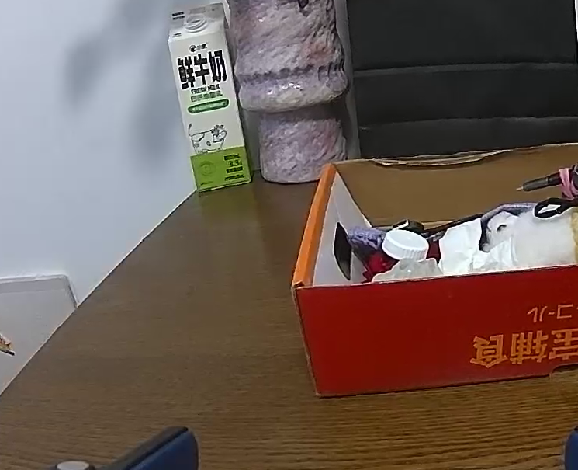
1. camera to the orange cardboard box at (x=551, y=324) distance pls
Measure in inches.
~10.7 in
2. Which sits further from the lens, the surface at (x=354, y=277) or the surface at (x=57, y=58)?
The surface at (x=57, y=58)
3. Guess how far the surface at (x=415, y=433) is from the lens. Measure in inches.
~10.9 in
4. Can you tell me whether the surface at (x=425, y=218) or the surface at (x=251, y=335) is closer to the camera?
The surface at (x=251, y=335)
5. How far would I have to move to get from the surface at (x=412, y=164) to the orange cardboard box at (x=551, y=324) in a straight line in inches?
~9.2 in
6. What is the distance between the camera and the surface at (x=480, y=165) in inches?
~18.5 in
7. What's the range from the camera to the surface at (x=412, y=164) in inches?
~18.9 in
